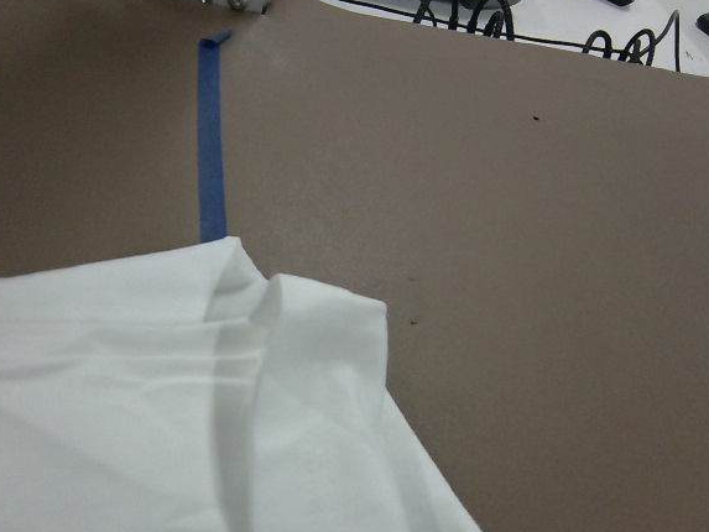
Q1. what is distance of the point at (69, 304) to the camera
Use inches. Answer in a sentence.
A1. From the lens, the point at (69, 304) is about 7.3 inches away.

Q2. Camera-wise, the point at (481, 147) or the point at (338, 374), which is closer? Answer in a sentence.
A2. Depth-wise, of the point at (481, 147) and the point at (338, 374), the nearer is the point at (338, 374).

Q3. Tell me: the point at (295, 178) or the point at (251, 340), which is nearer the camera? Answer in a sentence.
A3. In this photo, of the point at (295, 178) and the point at (251, 340), the one closer to the camera is the point at (251, 340).

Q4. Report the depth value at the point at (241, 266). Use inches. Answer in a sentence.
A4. The distance between the lens and the point at (241, 266) is 8.2 inches.

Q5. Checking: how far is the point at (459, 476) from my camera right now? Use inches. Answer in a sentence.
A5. From the viewpoint of this photo, the point at (459, 476) is 7.5 inches away.

